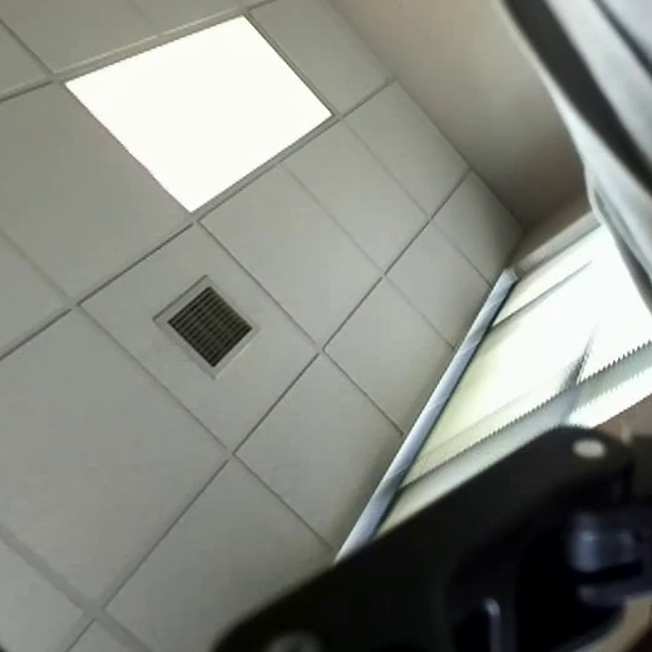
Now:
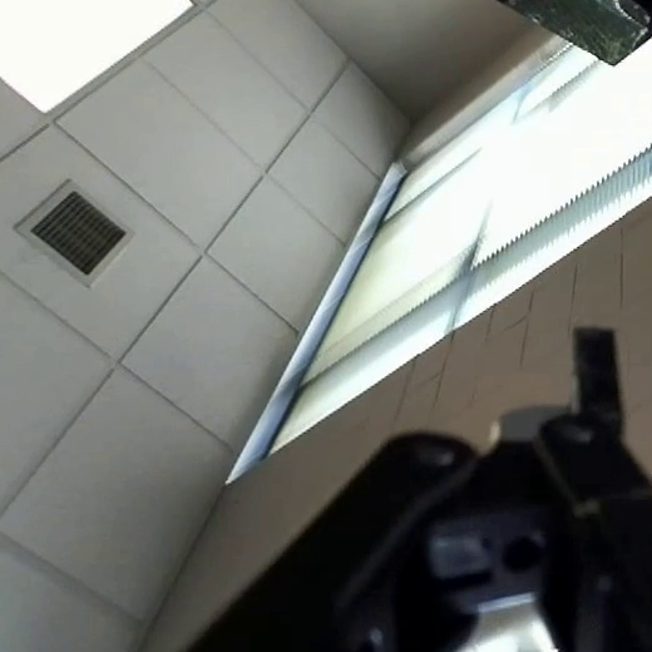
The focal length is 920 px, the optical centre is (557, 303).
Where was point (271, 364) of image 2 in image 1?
[374, 463]
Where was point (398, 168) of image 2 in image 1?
[509, 275]
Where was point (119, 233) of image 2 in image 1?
[246, 328]
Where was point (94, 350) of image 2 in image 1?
[213, 440]
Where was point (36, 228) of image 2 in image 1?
[173, 320]
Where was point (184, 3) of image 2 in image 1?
[324, 113]
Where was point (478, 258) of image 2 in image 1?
[583, 374]
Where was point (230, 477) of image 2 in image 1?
hidden
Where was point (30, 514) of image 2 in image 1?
[138, 599]
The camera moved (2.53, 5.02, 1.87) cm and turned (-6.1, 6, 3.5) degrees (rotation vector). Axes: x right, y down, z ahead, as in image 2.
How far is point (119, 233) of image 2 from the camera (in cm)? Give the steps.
Match in image 1: (246, 328)
Lens distortion: small
Corrected for the turn = (246, 328) rotated by (6.1, -6, -3.5) degrees = (133, 252)
Shift in y = 252 - 233 = 19 px
Pixels from centre = 252 - 303 = -51 px
Depth = (focal length * move down - pixels from centre * move ahead) / shift = (920 * 5.02 - (-51) * 1.87) / 19 = (4618.4 - (-95.37)) / 19 = 4713.77 / 19 = 248.1 cm
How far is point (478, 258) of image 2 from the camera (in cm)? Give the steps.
Match in image 1: (583, 374)
Lens distortion: small
Corrected for the turn = (583, 374) rotated by (6.1, -6, -3.5) degrees = (488, 277)
Shift in y = 277 - 258 = 19 px
Pixels from centre = 277 - 303 = -26 px
Depth = (focal length * move down - pixels from centre * move ahead) / shift = (920 * 5.02 - (-26) * 1.87) / 19 = (4618.4 - (-48.62)) / 19 = 4667.02 / 19 = 245.6 cm
